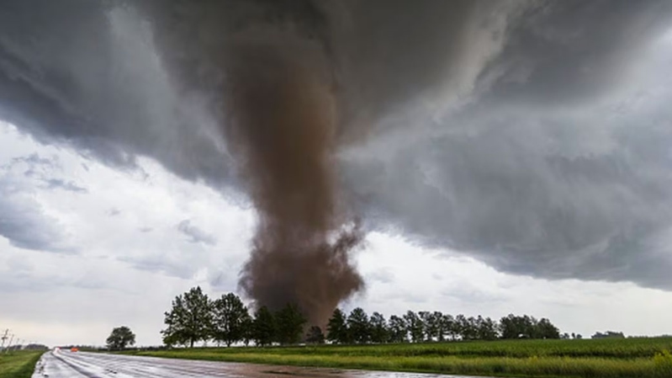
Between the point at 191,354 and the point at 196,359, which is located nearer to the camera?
the point at 196,359

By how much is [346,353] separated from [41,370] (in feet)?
126

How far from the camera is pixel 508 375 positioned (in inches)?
911

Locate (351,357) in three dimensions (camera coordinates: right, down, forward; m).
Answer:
(1.80, 19.13, 48.31)

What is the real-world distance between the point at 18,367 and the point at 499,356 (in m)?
50.0

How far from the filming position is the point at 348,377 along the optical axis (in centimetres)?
2231

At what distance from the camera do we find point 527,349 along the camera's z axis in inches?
2092

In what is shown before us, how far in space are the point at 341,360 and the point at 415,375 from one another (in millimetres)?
17248

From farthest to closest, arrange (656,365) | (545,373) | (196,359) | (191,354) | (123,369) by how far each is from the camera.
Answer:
(191,354) > (196,359) > (123,369) > (545,373) > (656,365)

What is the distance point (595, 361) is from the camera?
82.7ft

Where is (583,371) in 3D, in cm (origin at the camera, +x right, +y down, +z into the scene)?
(1335, 990, 2305)

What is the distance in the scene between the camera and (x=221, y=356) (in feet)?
186

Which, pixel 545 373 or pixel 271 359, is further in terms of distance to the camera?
pixel 271 359

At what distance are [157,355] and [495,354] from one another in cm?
5451

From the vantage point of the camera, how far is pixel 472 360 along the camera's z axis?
3150cm

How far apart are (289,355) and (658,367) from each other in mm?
42994

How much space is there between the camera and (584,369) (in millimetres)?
23224

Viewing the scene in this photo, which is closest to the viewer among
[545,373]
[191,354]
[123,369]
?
[545,373]

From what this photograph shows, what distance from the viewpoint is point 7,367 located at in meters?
43.3

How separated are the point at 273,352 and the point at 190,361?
26030mm

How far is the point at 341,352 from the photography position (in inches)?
2581

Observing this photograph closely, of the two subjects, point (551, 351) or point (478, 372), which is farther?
point (551, 351)

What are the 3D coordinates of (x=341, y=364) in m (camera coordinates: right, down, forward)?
(0.41, 14.35, 34.71)
